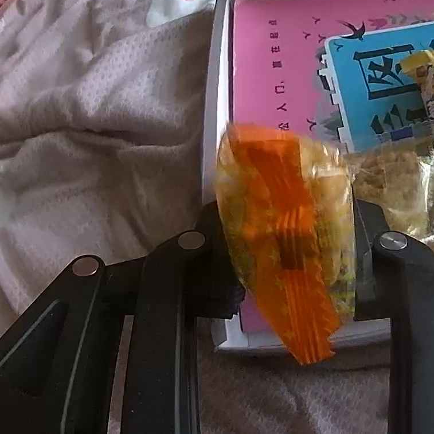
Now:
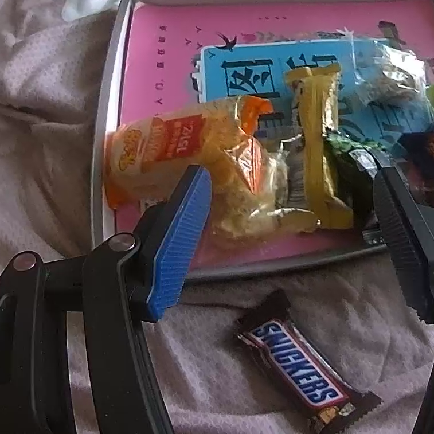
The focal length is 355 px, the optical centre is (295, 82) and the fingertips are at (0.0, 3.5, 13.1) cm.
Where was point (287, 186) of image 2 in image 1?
out of view
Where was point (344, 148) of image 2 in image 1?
out of view
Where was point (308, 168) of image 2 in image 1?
out of view
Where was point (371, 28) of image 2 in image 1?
out of view
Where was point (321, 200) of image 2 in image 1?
out of view
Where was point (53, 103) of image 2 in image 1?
[142, 121]
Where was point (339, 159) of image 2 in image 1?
out of view
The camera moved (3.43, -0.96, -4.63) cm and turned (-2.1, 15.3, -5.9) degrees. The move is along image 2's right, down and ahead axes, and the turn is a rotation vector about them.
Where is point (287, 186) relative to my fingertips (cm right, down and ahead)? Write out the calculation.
Same point in image 1: out of view, so can't triangulate
Depth by eye ≈ 18.4 cm
Right of the camera ≈ -0.4 cm
Down from the camera ≈ 5.6 cm
From the fingertips = (right, down, depth) - fingertips = (-0.4, 5.6, 18.4) - (0.0, 3.5, 13.1) = (-0.4, 2.1, 5.3) cm
If I closed now, would that point be between the fingertips? no
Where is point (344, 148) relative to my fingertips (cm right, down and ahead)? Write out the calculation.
Same point in image 1: out of view, so can't triangulate
Depth by eye ≈ 19.3 cm
Right of the camera = (x - centre x) * depth / focal length = (344 - 295) * 19.3 / 355 = 2.7 cm
Down from the camera = (y - centre y) * depth / focal length = (148 - 82) * 19.3 / 355 = 3.6 cm
From the fingertips = (right, down, depth) - fingertips = (2.7, 3.6, 19.3) - (0.0, 3.5, 13.1) = (2.7, 0.1, 6.2) cm
If I closed now, would that point be between the fingertips? no
